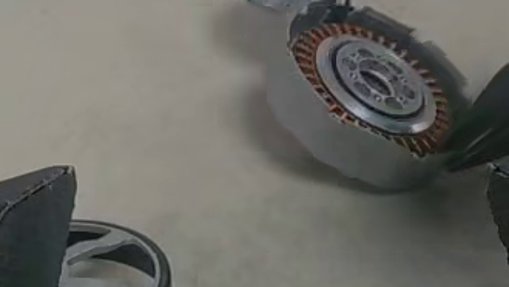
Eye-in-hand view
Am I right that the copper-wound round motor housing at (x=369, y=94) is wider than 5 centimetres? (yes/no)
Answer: yes
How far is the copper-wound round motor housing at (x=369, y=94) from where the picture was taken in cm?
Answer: 24.4 centimetres
